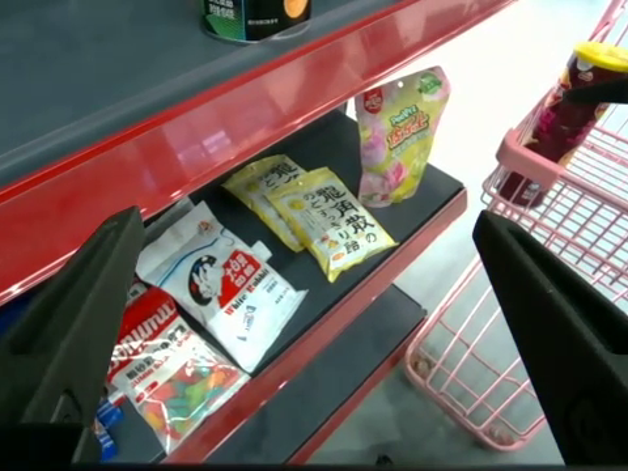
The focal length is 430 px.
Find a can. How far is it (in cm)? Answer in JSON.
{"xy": [237, 20], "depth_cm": 22.6}
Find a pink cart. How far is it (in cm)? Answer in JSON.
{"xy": [461, 373], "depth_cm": 99.1}
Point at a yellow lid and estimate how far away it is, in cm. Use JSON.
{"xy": [612, 58], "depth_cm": 46.7}
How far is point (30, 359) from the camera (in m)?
0.075
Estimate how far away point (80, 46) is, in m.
0.236
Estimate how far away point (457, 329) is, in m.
1.039
